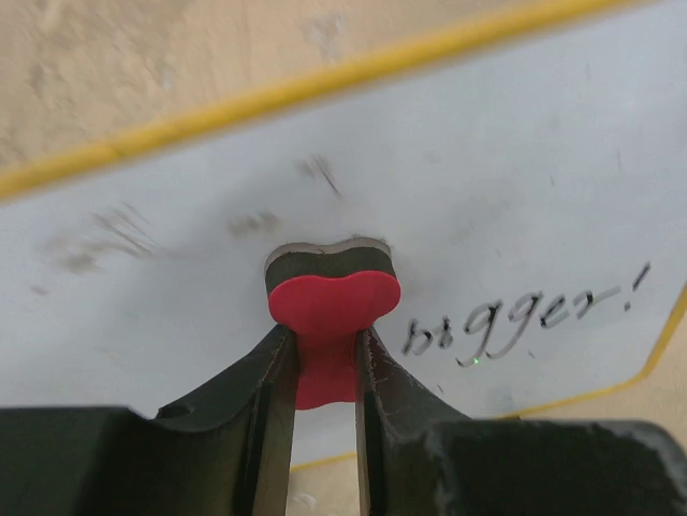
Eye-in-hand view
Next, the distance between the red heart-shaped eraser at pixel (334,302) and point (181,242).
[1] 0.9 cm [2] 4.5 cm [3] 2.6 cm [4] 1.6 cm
2
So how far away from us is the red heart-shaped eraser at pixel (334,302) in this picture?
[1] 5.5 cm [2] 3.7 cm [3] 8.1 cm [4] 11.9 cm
4
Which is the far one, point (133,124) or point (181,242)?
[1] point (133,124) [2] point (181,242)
1
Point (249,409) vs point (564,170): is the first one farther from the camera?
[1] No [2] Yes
1
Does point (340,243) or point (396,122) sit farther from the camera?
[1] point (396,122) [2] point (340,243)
2
